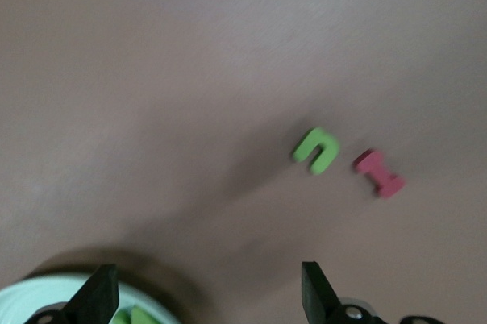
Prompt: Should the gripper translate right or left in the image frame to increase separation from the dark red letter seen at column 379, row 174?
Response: left

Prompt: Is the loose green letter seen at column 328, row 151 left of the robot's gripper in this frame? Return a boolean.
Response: false

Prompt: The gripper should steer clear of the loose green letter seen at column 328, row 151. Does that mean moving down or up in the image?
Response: down

